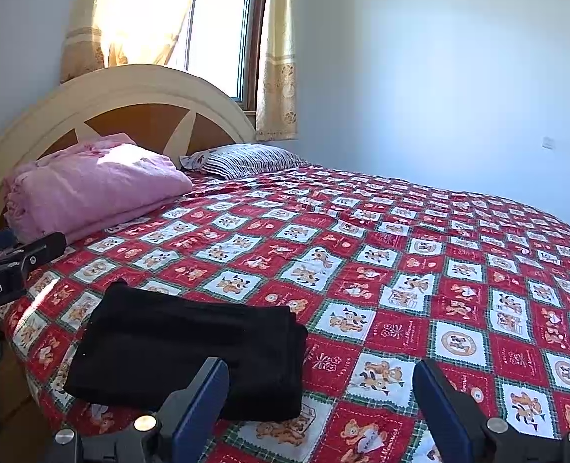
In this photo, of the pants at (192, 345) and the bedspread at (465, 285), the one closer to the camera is the pants.
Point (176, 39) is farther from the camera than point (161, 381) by 0.9 metres.
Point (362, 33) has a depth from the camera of 2.0 metres.
